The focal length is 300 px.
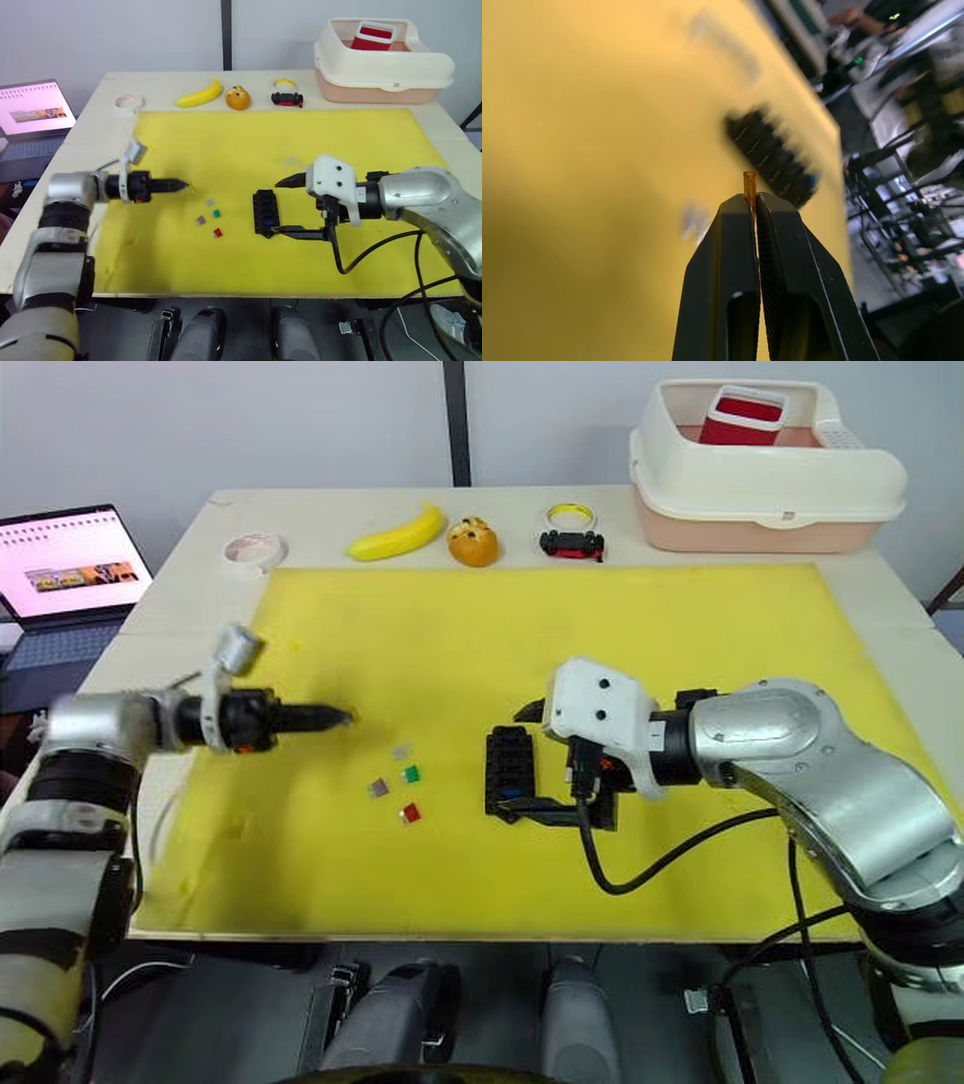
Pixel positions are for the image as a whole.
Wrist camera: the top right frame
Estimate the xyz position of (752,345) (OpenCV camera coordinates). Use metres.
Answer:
(0.007, 0.036, 0.062)

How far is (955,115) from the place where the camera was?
8.64 inches

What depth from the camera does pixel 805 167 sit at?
256mm

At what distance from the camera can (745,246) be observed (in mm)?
65

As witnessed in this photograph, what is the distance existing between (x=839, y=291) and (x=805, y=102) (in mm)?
488

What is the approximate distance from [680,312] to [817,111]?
1.751 feet

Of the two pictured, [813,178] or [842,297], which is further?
[813,178]

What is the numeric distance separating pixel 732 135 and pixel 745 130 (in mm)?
12

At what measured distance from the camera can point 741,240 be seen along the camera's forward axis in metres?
0.067

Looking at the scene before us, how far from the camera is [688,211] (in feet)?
0.559

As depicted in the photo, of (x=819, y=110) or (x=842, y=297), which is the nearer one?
(x=842, y=297)

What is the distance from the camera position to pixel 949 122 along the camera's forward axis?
221 mm

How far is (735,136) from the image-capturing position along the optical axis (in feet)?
0.774

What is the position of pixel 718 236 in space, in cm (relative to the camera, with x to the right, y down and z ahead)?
(0.0, 1.4, 6.8)

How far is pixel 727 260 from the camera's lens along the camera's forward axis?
2.43 inches

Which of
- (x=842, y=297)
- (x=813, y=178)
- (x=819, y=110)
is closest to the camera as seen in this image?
(x=842, y=297)
